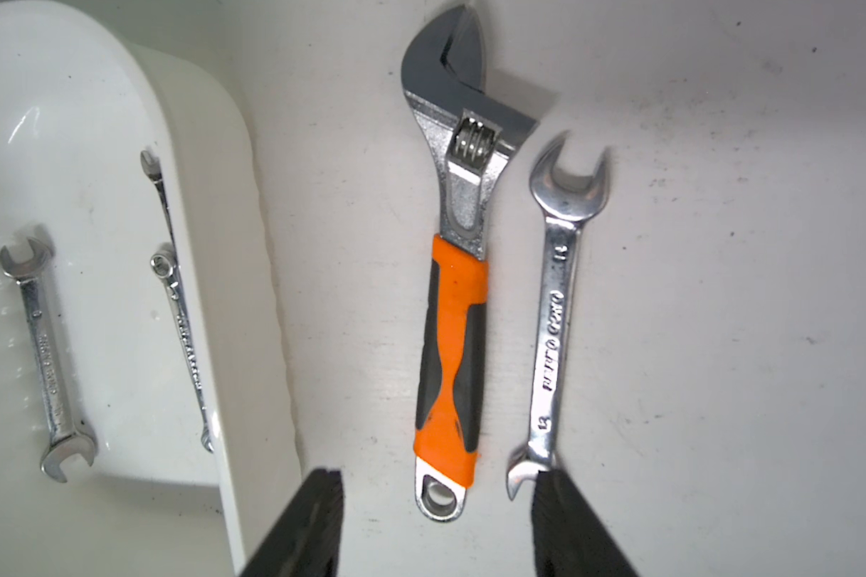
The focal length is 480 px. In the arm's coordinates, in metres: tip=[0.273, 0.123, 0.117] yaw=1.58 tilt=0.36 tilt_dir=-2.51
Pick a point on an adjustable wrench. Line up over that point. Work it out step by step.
Adjustable wrench: at (474, 129)
Going straight down, the gripper lands at: (482, 313)
Error right in the picture ≈ -0.004 m
Error up in the picture ≈ 0.068 m
Picture right, in the arm's axes = (cos(yaw), sin(yaw)) = (cos(1.58), sin(1.58)) = (-0.009, 1.000)
Picture up, in the arm's axes = (-sin(yaw), cos(yaw)) = (-1.000, -0.009)
Move = error right × picture right + error up × picture up = -0.004 × (-0.009, 1.000) + 0.068 × (-1.000, -0.009) = (-0.068, -0.005) m
Target = tip + move = (0.273, 0.123) + (-0.068, -0.005) = (0.205, 0.118) m
Length of the move = √((-0.068)² + (-0.005)²) = 0.068 m
Lined up already (within 0.02 m)? 0.068 ≥ 0.02, so no
